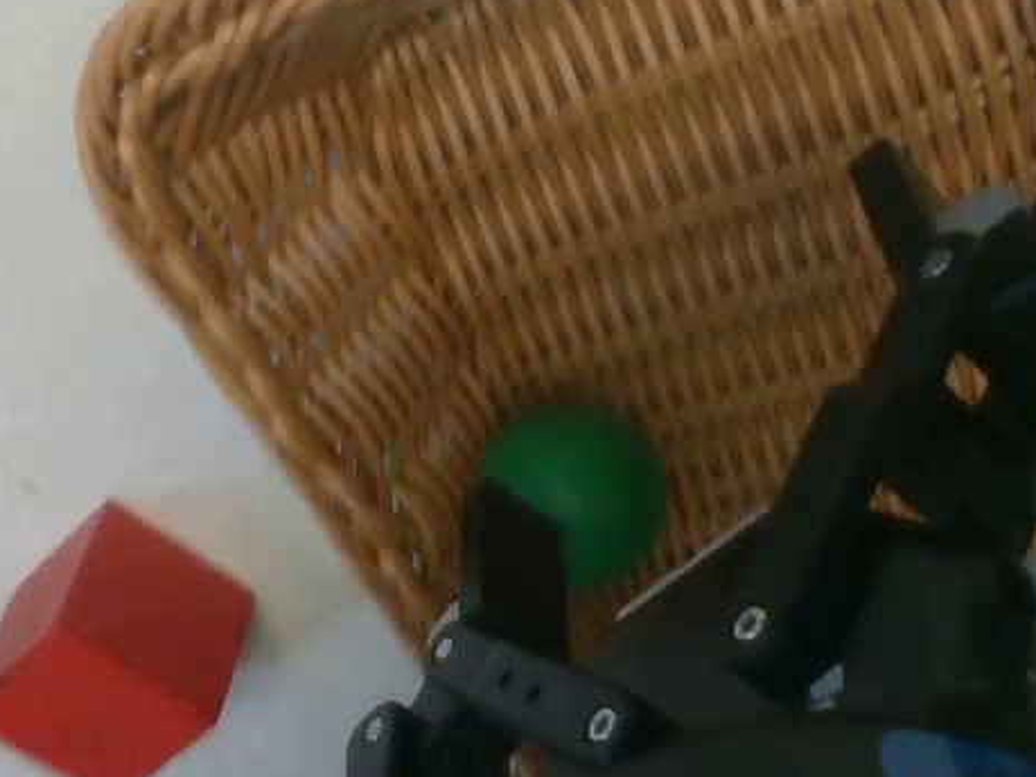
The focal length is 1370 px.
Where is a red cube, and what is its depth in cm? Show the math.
Position in the image: (104, 649)
Endpoints: (55, 772), (175, 541)
Apparent size = sqrt((175 - 55)**2 + (772 - 541)**2) = 260 px
Physical size ~ 6.8 cm
Distance = focal length * physical size / apparent size = 1370 * 6.8 / 260 = 35.8 cm
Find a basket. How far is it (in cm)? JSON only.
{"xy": [364, 267], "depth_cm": 28.8}
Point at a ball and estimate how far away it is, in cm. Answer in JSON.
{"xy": [581, 486], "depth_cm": 28.9}
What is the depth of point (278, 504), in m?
0.367
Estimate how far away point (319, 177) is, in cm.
27.7
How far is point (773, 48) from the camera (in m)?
0.264
